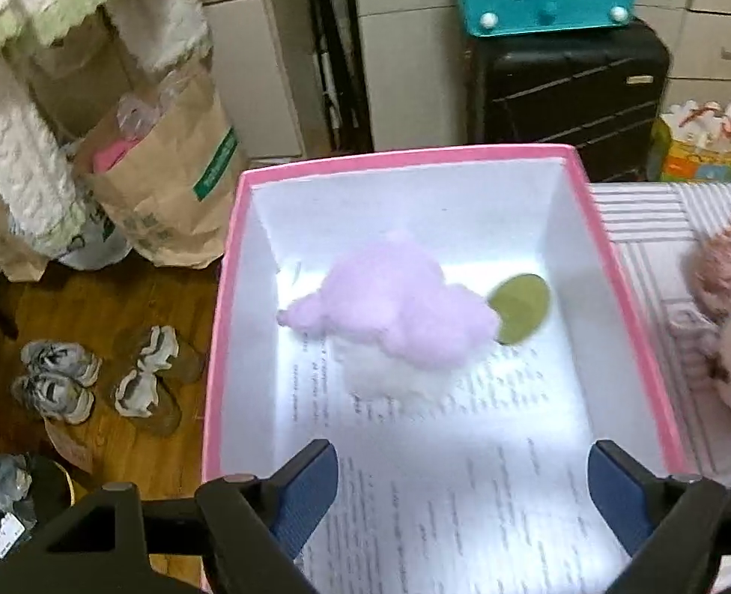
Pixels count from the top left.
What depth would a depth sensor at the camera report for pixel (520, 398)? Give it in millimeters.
about 331 millimeters
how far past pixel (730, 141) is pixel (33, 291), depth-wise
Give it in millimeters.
about 298 millimeters
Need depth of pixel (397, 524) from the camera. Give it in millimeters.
about 296 millimeters
